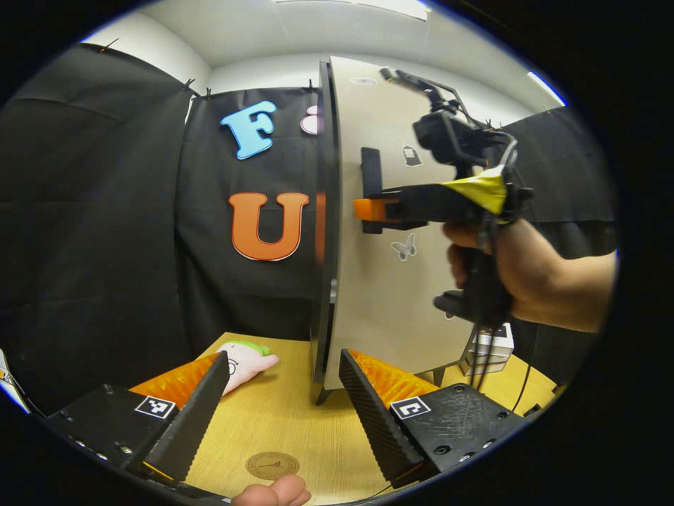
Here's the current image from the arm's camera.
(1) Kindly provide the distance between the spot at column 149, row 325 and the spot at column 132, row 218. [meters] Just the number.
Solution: 0.461
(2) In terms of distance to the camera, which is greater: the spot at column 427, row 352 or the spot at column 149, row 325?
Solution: spot at column 149, row 325
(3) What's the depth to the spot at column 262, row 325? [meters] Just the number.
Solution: 0.785
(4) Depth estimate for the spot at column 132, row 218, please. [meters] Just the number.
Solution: 0.515
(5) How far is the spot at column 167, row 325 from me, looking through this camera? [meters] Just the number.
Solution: 0.654
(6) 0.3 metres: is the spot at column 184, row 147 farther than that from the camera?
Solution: yep
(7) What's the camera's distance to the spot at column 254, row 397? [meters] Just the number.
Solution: 0.433
